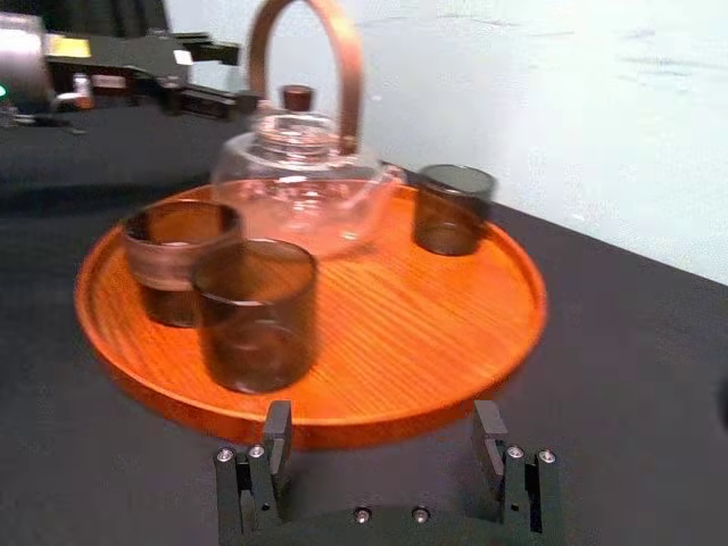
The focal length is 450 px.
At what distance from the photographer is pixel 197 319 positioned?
22.8 centimetres

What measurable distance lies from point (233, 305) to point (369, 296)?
0.13m

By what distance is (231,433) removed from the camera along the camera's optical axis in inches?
8.42

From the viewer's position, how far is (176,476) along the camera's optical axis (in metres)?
0.20

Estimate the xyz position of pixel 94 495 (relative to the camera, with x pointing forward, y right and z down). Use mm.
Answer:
(189, -116, 92)

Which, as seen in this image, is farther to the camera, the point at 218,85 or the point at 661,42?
the point at 218,85

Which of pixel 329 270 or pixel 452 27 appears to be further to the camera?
pixel 452 27

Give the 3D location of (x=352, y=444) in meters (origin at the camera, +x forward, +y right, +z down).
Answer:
(0.216, -0.007, 0.079)

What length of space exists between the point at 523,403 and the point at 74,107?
368mm

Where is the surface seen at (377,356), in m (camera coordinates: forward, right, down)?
(0.271, 0.006, 0.046)

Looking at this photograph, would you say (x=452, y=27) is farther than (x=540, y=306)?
Yes

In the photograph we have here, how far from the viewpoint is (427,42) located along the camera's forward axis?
1.734ft

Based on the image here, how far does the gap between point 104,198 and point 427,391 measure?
15.14 inches

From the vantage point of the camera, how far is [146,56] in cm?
35.0

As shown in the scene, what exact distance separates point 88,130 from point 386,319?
58.9 centimetres

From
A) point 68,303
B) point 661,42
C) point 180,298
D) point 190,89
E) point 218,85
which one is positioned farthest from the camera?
point 218,85

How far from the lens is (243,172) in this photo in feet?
1.10

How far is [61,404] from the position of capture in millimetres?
228

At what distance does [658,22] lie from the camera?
37.4 centimetres

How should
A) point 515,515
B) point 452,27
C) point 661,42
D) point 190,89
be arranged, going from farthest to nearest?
point 452,27 → point 661,42 → point 190,89 → point 515,515

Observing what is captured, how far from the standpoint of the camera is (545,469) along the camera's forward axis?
0.479 feet

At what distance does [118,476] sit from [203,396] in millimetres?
51

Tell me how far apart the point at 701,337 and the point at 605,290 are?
0.235 ft
